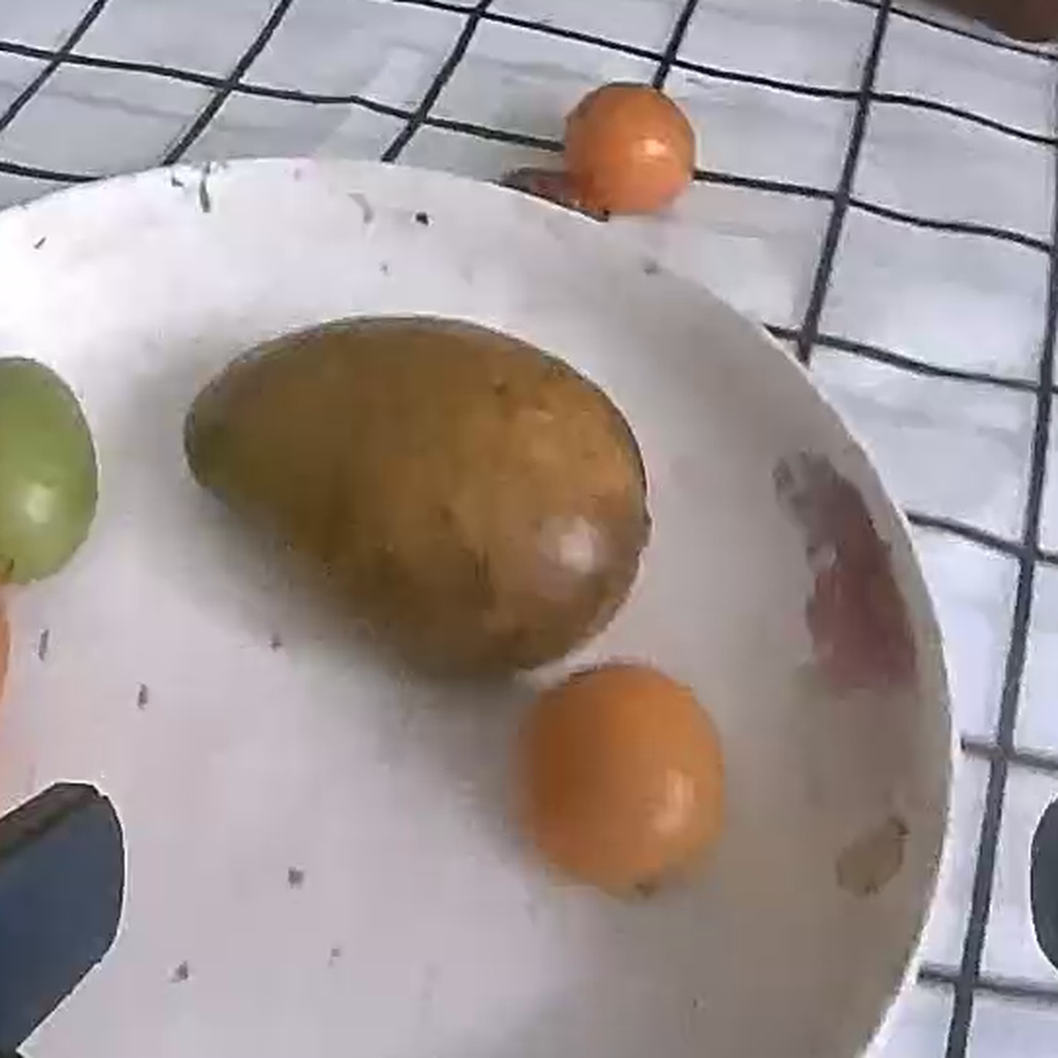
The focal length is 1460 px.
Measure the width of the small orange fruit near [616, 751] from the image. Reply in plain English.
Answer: Side to side, the width of the small orange fruit near [616, 751] is about 0.027 m.
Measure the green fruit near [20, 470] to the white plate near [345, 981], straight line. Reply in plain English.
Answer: The distance of the green fruit near [20, 470] from the white plate near [345, 981] is about 0.092 m.
